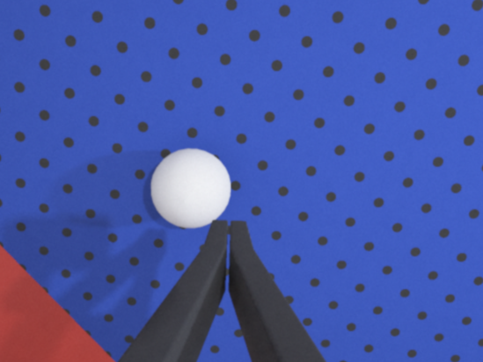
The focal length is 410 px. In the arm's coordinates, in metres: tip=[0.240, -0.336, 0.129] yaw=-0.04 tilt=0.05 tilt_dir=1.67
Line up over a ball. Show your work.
Ball: at (190, 188)
Spot straight below the gripper: (232, 155)
Gap right in the image: about -0.027 m
Gap up in the image: about -0.010 m
Image right, in the arm's axes = (cos(yaw), sin(yaw)) = (cos(-0.04), sin(-0.04)) = (0.999, -0.040)
Image up, in the arm's axes = (-sin(yaw), cos(yaw)) = (0.040, 0.999)
Move = gap right * image right + gap up * image up = -0.027 * (0.999, -0.040) + (-0.010) * (0.040, 0.999) = (-0.027, -0.009) m
New position = tip + move = (0.240, -0.336) + (-0.027, -0.009) = (0.213, -0.345) m
Length of the move = sqrt((-0.027)^2 + (-0.009)^2) = 0.028 m
Lined up before moving (within 0.02 m)? 0.028 >= 0.02, so no
